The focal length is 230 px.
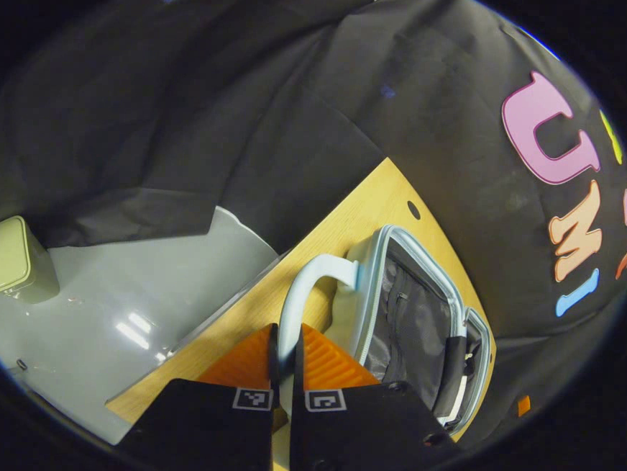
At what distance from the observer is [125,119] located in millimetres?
299

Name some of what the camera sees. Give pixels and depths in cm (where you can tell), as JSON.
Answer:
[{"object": "pale green bin", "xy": [13, 259]}, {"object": "grey floor", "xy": [119, 308], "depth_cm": 53.7}, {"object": "suitcase", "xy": [407, 308], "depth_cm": 24.5}]

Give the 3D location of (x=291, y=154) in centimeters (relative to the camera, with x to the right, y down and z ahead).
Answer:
(-6.9, -30.5, 71.8)

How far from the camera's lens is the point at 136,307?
1.919ft

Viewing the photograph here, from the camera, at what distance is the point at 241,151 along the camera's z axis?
2.251 feet

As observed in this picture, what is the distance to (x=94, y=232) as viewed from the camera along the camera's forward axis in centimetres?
49.6

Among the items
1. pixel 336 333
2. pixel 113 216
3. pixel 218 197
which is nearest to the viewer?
pixel 336 333

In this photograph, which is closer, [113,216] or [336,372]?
[336,372]

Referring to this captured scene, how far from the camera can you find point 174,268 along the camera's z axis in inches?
29.38

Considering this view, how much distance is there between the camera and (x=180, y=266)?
0.767 meters

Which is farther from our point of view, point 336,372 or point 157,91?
point 157,91

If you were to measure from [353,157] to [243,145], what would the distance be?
1.134 feet

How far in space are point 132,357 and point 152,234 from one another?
0.528 meters

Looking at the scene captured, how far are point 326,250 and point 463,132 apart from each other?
0.536 metres

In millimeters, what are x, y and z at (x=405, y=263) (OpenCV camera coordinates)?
(116, 40, 271)

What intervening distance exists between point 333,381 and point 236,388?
1.58 inches

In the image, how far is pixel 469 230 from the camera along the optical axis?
0.597 meters

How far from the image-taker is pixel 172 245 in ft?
2.560
